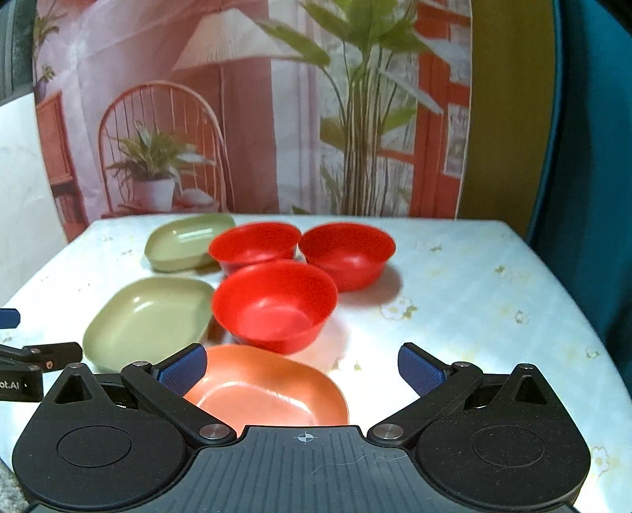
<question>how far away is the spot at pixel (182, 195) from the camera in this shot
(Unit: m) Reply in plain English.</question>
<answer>0.678 metres from the camera.</answer>
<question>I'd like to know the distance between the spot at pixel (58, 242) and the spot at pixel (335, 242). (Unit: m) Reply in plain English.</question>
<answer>My estimate is 1.179 metres.</answer>
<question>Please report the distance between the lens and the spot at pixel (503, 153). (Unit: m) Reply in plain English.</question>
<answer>The depth is 0.497 metres.</answer>
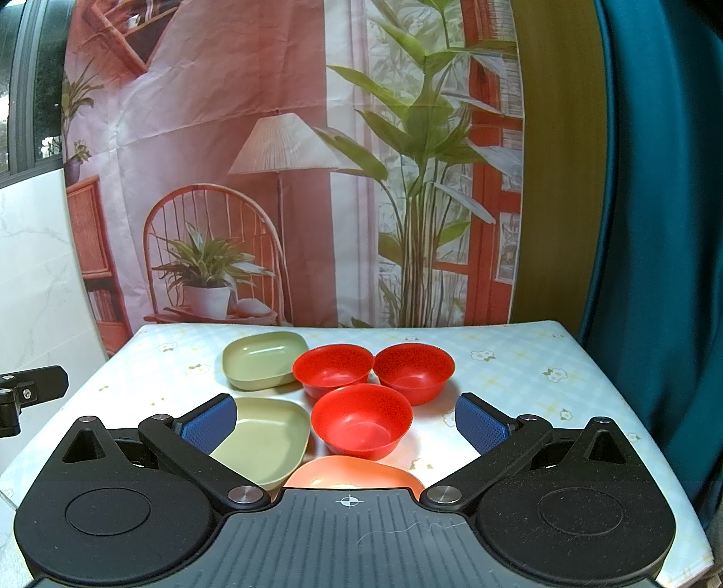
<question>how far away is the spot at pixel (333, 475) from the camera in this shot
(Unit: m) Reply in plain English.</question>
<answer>0.339 metres from the camera.</answer>
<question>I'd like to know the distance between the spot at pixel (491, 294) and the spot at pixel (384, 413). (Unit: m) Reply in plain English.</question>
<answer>My estimate is 0.416 metres.</answer>
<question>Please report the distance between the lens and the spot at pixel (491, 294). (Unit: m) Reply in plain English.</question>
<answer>The depth is 0.689 metres.</answer>
